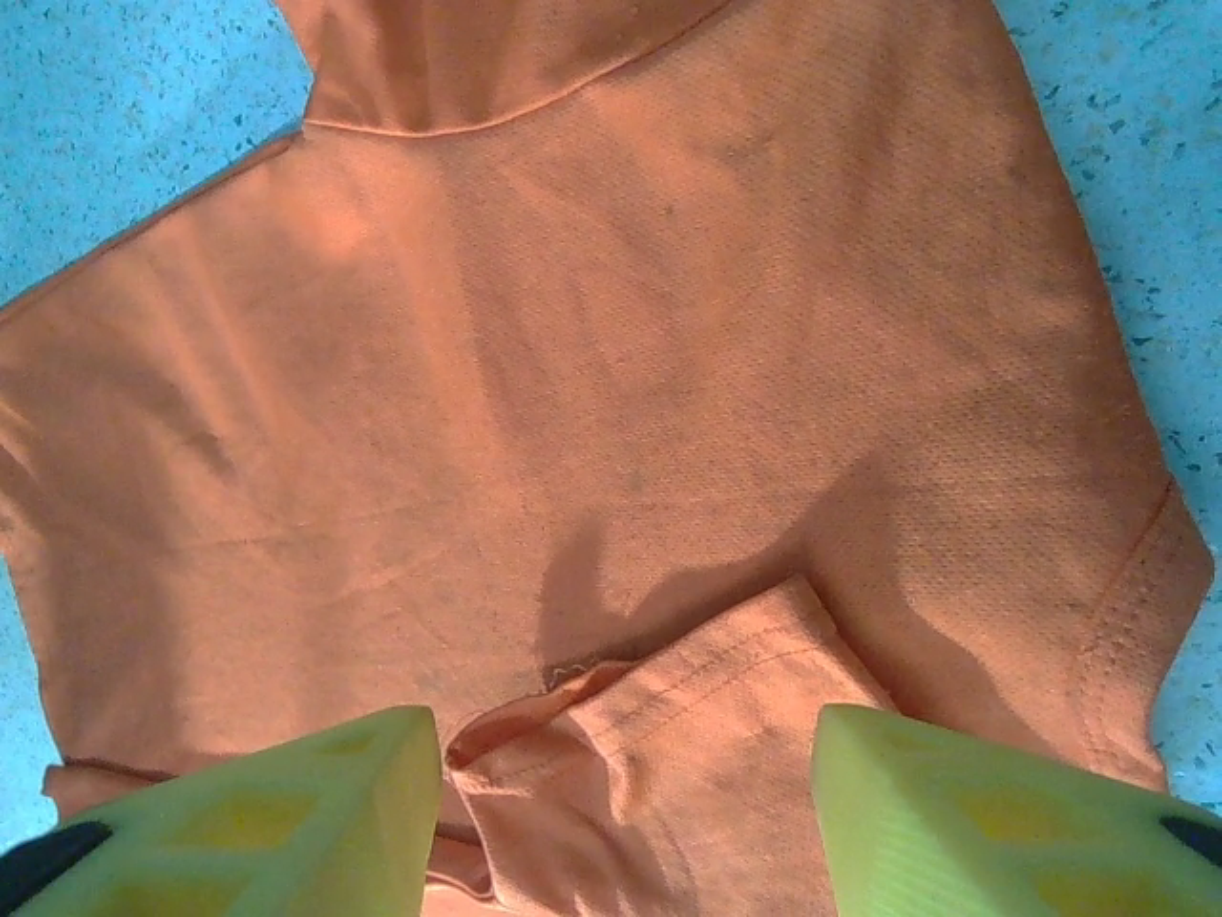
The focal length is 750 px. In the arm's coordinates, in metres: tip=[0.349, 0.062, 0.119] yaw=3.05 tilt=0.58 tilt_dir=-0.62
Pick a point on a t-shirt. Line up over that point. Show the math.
T-shirt: at (642, 390)
Where the gripper would land: (838, 537)
Offset right in the image ~ -0.053 m
Offset up in the image ~ 0.034 m
Image right, in the arm's axes = (cos(yaw), sin(yaw)) = (cos(3.05), sin(3.05)) = (-0.996, 0.091)
Image up, in the arm's axes = (-sin(yaw), cos(yaw)) = (-0.091, -0.996)
Move = offset right * image right + offset up * image up = -0.053 * (-0.996, 0.091) + 0.034 * (-0.091, -0.996) = (0.050, -0.039) m
New position = tip + move = (0.349, 0.062) + (0.050, -0.039) = (0.399, 0.023) m
Length of the move = sqrt(0.050**2 + (-0.039)**2) = 0.063 m
Lined up already (within 0.02 m)? 0.063 >= 0.02, so no
